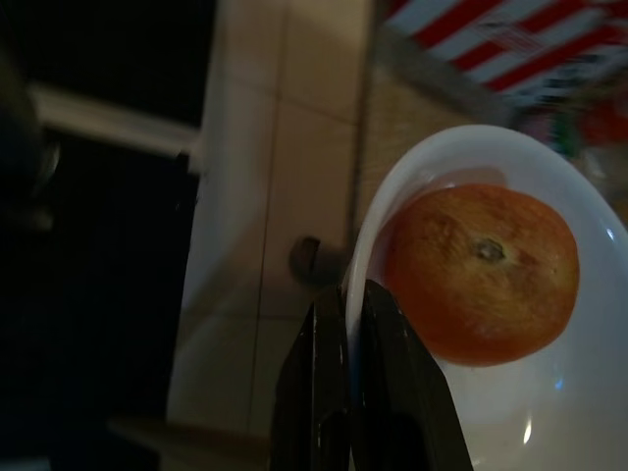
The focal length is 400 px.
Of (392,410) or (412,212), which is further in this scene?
(412,212)

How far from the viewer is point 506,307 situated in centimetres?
11.2

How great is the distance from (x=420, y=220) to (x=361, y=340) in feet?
0.171

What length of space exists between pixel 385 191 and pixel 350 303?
1.25 inches

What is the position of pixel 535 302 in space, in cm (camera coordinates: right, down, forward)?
(6.5, 2.1, 11.5)

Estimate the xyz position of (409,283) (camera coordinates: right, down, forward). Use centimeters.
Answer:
(2.8, 1.6, 11.7)

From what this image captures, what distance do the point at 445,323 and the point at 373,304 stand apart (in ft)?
0.138

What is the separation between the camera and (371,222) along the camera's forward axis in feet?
0.318

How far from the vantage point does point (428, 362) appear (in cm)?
7.6

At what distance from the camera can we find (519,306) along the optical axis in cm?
11.3

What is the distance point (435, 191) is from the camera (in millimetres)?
129

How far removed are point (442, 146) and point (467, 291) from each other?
43 mm

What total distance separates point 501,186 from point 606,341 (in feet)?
0.225

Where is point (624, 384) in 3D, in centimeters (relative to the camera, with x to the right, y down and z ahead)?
(10.8, 5.3, 13.7)

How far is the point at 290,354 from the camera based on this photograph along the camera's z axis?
0.079 meters

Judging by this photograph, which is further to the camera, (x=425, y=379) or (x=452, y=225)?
(x=452, y=225)

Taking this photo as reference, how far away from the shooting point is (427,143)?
0.115m

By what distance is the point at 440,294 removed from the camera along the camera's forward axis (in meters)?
0.113

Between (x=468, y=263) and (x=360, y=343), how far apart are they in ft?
0.160

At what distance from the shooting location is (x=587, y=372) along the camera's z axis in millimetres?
146
